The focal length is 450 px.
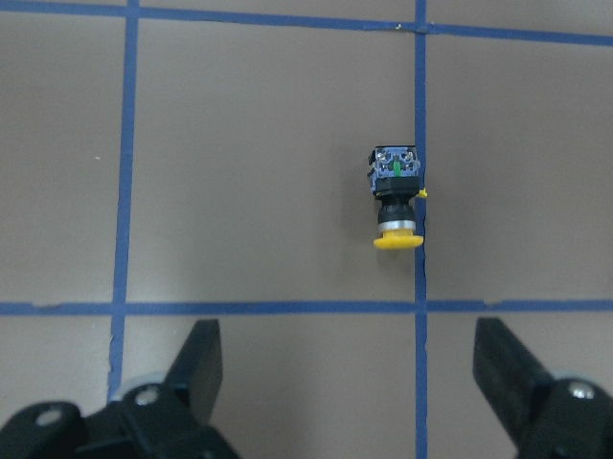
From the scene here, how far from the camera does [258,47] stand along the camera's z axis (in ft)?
1.217

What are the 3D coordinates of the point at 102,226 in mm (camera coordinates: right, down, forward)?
(-163, -1, 347)

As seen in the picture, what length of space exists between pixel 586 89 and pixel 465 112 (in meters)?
0.117

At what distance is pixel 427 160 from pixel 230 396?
24.9 centimetres

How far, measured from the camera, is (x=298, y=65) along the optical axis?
1.224 feet

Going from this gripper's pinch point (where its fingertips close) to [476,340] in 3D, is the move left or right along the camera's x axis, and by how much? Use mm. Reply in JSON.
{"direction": "right", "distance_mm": 41}

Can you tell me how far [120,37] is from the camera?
36.0 centimetres

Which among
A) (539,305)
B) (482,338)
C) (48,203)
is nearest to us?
(482,338)

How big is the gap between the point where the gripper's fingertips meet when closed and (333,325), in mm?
202

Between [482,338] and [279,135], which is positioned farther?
[279,135]

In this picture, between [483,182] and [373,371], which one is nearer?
[373,371]

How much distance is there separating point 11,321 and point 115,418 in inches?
11.87

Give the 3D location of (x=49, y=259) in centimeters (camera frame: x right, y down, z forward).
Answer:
(-20.2, 2.4, 34.1)

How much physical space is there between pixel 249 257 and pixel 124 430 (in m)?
0.264

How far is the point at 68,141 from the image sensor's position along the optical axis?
0.349 m

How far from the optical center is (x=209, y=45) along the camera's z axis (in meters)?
0.367

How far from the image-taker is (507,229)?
0.379 meters

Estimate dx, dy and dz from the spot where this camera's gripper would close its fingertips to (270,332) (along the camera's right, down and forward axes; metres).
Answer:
(-0.046, 0.044, 0.193)

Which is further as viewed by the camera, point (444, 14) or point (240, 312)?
point (444, 14)

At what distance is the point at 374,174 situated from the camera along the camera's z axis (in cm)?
35.2

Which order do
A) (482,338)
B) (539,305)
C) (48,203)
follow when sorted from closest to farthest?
1. (482,338)
2. (48,203)
3. (539,305)

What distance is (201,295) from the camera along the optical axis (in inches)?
13.75

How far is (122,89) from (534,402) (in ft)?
1.174

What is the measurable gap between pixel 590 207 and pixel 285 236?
26.6 centimetres

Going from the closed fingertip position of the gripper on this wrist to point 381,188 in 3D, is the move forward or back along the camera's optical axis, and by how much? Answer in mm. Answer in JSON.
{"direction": "forward", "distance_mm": 186}

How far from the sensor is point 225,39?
14.51 inches

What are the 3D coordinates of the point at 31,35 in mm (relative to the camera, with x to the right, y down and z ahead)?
(-224, -153, 353)
